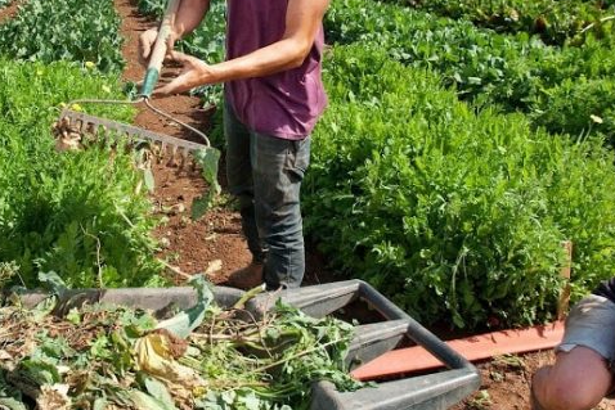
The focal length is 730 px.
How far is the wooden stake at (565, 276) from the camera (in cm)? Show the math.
Edges: (569, 240), (561, 321)
True span ≈ 38.8 cm
Apparent span = √((569 − 561)² + (321 − 240)²) = 81 px
Distance = focal length × true span ÷ apparent span = 730 × 38.8 ÷ 81 = 349.7 cm
